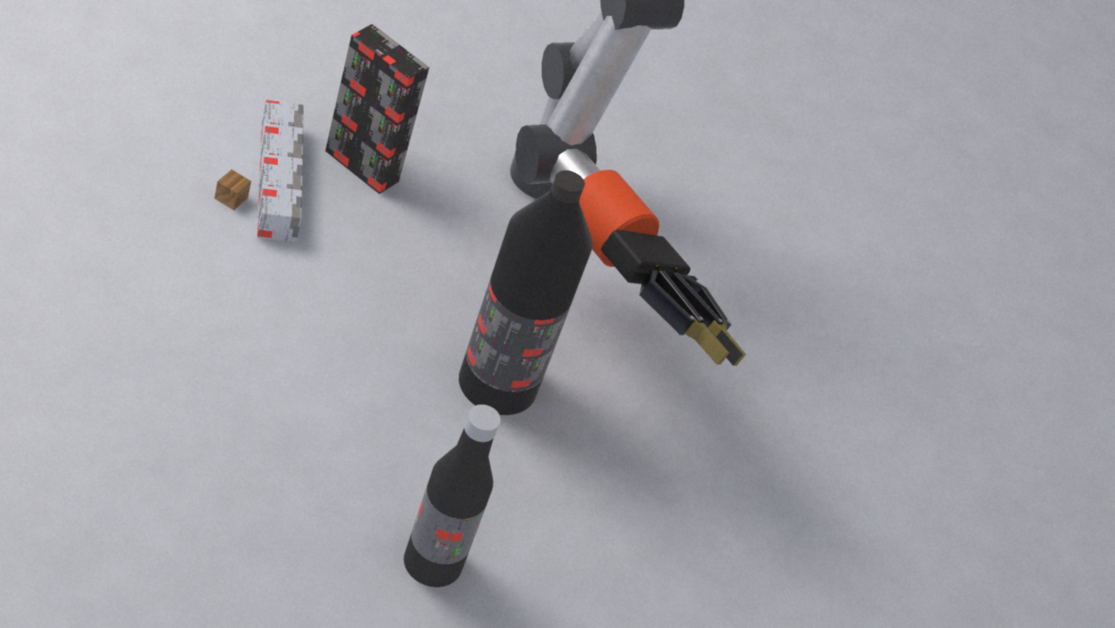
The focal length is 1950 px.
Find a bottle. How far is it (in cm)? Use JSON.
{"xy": [453, 504], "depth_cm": 182.8}
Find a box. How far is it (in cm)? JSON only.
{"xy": [280, 171], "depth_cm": 220.2}
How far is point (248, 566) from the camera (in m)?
1.887
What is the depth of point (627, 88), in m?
2.521
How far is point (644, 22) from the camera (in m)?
2.063
